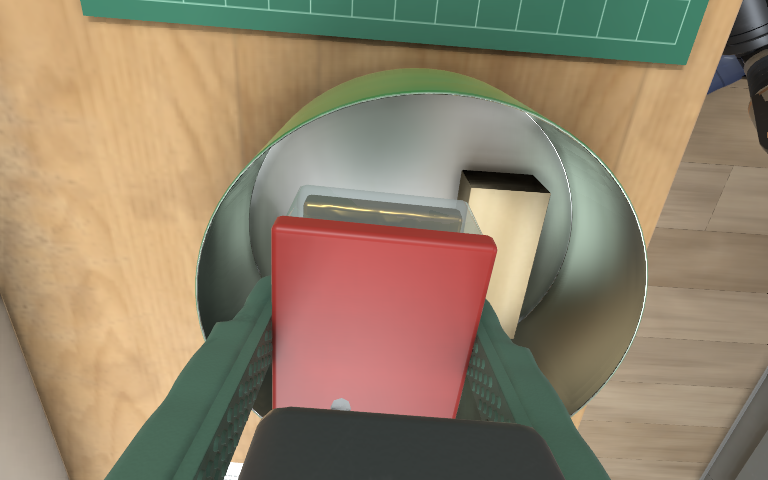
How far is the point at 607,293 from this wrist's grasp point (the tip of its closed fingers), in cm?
12.9

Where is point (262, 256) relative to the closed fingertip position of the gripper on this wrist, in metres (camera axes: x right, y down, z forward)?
(-0.071, -0.014, 0.106)

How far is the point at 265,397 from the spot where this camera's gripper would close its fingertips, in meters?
0.104

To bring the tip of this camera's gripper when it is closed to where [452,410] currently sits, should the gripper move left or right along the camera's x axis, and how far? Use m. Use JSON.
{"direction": "right", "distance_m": 0.027}

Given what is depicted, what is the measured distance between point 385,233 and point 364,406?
6.3 cm

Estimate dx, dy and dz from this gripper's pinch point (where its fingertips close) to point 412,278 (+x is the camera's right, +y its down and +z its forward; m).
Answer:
(0.012, -0.014, -0.042)

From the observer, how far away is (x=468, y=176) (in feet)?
0.778

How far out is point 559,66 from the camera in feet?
0.747

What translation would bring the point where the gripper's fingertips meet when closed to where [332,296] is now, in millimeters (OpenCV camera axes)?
(-11, -8, -40)

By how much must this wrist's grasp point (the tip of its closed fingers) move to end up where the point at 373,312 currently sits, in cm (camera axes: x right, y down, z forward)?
(0.1, -0.3, -3.7)

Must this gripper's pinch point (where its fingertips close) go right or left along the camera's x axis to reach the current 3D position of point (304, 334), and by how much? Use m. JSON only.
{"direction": "left", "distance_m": 0.020}

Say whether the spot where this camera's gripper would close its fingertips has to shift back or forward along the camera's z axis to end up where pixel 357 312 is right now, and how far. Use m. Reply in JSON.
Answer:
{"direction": "back", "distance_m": 0.037}

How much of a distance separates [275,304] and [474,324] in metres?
0.059

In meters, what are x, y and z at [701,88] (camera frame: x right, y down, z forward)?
(0.167, -0.080, 0.233)

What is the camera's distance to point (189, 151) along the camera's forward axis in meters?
0.247

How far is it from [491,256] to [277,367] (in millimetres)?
74

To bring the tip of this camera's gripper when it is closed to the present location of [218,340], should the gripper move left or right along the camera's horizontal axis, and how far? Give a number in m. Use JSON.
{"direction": "left", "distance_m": 0.039}

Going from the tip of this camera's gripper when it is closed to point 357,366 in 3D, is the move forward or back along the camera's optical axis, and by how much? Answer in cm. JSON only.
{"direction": "back", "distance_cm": 2.8}

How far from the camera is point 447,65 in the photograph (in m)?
0.227

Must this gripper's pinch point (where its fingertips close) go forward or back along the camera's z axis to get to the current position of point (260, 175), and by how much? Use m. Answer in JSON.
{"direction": "forward", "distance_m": 0.083}
